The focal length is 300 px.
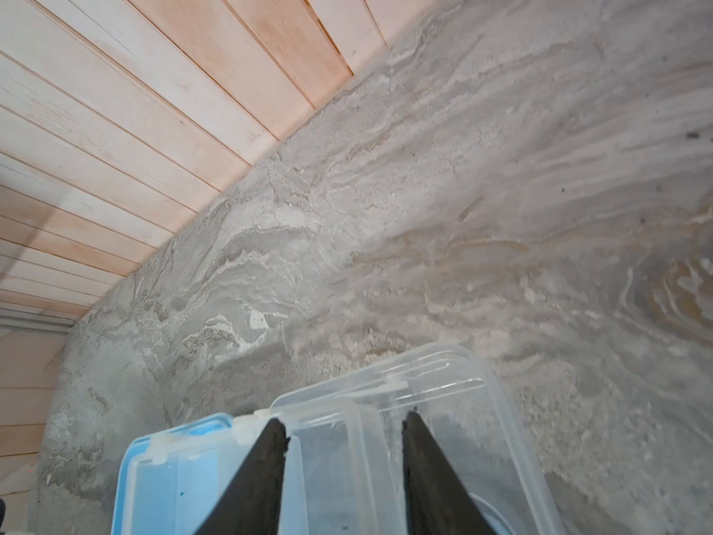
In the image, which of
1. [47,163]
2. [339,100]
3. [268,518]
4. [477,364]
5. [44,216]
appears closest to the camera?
[268,518]

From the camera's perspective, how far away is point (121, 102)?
1.148 feet

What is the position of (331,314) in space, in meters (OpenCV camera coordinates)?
(-0.024, 0.040, 0.273)

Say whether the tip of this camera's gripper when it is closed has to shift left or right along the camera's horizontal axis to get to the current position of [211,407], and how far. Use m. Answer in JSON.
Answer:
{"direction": "left", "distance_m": 0.157}

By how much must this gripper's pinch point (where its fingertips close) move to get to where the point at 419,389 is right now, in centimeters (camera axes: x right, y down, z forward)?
(5.1, 3.1, 11.8)

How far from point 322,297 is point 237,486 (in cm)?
22.0

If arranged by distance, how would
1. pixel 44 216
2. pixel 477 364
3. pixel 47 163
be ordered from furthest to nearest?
1. pixel 44 216
2. pixel 47 163
3. pixel 477 364

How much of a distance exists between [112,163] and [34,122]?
8.7 cm

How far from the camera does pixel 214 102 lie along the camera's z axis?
373 millimetres

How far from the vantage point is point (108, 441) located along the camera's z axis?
1.421 ft

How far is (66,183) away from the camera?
1.392 ft

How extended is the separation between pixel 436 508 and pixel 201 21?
0.42 m

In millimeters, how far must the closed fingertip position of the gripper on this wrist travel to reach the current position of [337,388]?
159

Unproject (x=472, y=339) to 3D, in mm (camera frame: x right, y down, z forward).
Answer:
(75, 44, 204)

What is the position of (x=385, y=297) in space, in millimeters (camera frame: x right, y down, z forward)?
(22, 23, 248)

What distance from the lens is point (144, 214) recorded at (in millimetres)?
502

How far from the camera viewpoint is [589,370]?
16.9 centimetres

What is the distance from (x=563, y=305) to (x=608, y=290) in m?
0.02

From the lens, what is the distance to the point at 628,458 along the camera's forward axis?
154mm

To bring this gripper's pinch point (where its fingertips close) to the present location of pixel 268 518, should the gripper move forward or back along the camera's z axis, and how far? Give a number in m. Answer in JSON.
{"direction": "back", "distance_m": 0.022}

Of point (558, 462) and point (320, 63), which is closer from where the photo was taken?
point (558, 462)

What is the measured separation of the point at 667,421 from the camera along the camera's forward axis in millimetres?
151

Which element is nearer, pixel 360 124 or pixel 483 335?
pixel 483 335

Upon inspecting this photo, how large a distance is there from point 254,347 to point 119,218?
0.39 m

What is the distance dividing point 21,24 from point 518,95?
0.47 m

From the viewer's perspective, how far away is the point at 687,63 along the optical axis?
0.609ft

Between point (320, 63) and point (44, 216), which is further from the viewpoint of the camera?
point (44, 216)
